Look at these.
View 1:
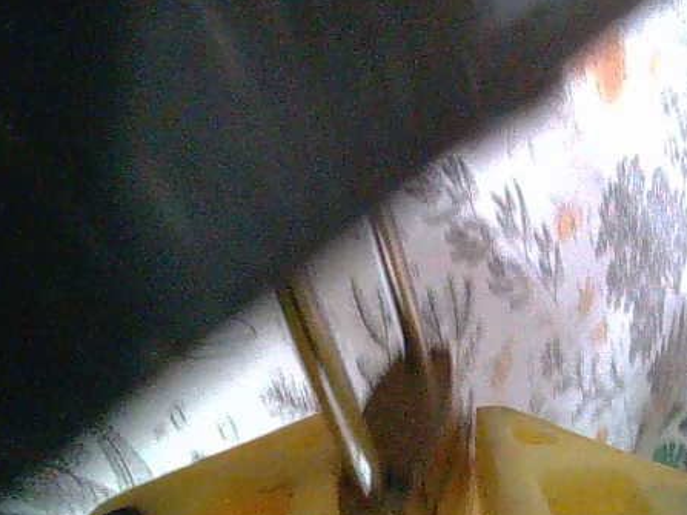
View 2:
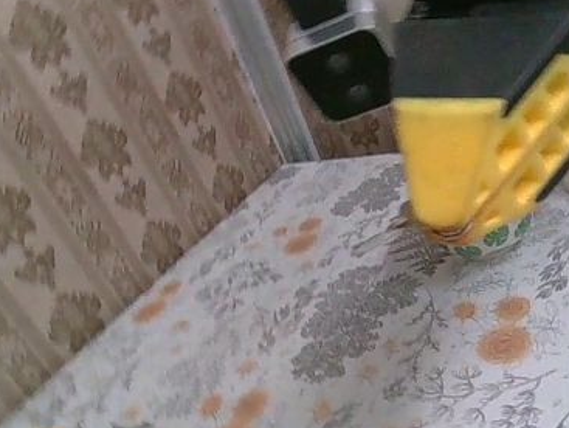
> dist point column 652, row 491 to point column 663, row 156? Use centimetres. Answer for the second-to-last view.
27.8 cm.
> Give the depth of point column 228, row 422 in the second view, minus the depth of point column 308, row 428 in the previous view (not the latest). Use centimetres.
39.0 cm.
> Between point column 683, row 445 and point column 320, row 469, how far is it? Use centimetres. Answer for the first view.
31.8 cm.
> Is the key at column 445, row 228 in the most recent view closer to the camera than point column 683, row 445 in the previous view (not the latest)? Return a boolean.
True
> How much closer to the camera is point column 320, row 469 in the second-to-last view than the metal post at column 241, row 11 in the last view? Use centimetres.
80.2 cm.
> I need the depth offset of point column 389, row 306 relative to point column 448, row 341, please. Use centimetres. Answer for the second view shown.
6.9 cm.
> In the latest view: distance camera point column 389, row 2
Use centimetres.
23.3 cm.
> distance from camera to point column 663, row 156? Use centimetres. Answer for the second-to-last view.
29.4 cm.
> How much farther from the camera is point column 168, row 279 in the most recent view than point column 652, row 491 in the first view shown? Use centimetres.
68.1 cm.
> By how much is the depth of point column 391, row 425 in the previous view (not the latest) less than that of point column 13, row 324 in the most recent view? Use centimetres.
55.3 cm.
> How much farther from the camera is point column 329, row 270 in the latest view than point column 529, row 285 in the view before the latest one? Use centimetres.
40.0 cm.
